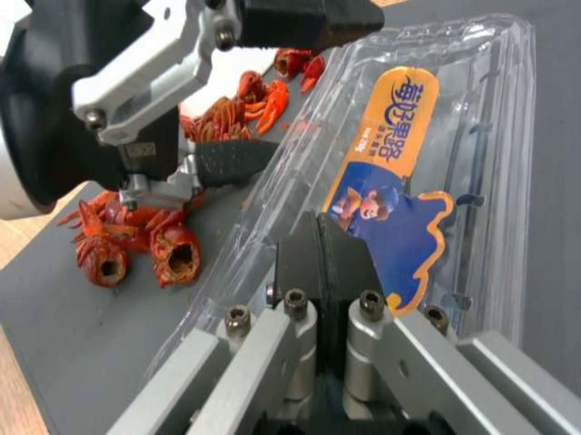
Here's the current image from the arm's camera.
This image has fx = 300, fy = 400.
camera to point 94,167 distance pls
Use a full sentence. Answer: The depth of point 94,167 is 12.9 centimetres.
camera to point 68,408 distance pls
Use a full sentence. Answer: The depth of point 68,408 is 16.9 centimetres.
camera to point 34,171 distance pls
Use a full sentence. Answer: The depth of point 34,171 is 10.0 centimetres.
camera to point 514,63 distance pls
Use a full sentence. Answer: The depth of point 514,63 is 18.7 centimetres.
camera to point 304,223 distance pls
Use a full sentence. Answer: The depth of point 304,223 is 12.7 centimetres.
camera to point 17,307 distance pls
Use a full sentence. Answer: The depth of point 17,307 is 25.7 centimetres.
